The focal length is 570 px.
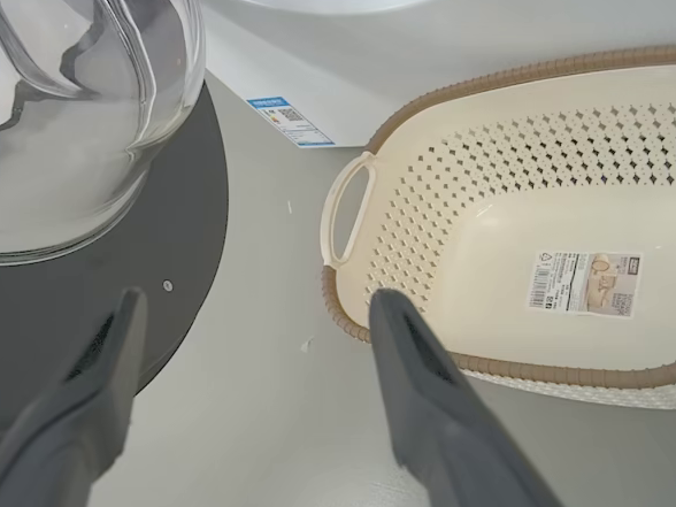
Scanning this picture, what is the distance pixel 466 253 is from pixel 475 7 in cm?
24.4

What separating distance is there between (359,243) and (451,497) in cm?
43.9

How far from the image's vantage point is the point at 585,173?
535 mm

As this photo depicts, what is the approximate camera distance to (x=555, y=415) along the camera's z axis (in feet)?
1.591

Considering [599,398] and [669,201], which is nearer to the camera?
[599,398]

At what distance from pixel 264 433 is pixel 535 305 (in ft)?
1.043

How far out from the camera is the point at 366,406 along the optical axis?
0.581 m

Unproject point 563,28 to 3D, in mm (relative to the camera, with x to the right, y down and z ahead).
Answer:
(152, -155, 420)

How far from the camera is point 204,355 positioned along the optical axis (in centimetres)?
75.1

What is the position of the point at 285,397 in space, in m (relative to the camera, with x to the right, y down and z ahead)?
(-0.062, 0.165, 0.642)

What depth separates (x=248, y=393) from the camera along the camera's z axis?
26.67 inches

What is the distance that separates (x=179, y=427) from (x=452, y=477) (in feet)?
2.325

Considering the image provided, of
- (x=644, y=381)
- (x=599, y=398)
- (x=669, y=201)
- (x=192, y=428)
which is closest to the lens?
(x=644, y=381)

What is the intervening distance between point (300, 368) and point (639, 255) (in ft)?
1.137

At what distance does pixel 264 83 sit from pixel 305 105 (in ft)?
0.172

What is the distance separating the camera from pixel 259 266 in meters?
0.765

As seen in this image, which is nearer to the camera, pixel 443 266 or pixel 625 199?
pixel 625 199

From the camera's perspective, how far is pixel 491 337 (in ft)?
1.763

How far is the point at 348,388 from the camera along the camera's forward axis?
0.602 m

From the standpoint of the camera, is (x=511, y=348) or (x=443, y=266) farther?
(x=443, y=266)

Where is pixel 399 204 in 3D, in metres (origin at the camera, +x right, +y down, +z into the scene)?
(0.054, -0.046, 0.547)

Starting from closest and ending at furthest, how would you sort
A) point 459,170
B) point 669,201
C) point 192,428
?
point 669,201
point 459,170
point 192,428

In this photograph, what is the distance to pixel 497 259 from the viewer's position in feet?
1.874
